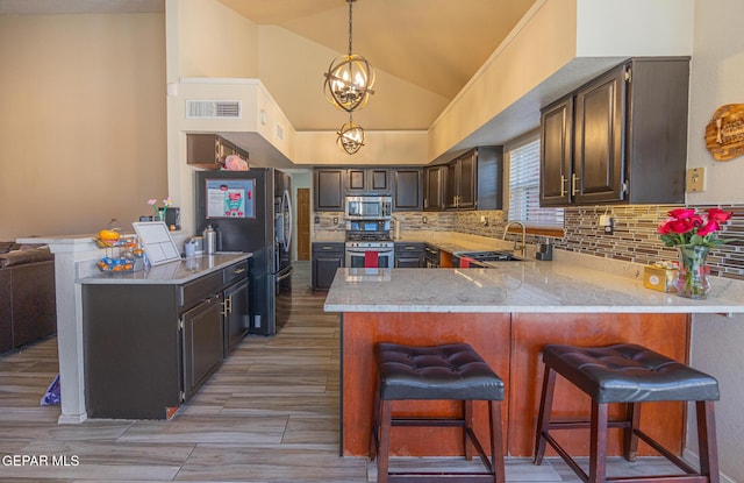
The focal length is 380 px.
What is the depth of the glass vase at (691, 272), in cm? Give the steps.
Edges: (692, 245), (692, 299)
Physical size ~ 23.8 cm
Size in pixels = 299 - 245 = 54 px
Distance from the camera = focal length * physical size / size in pixels = 380 * 23.8 / 54 = 167.5 cm
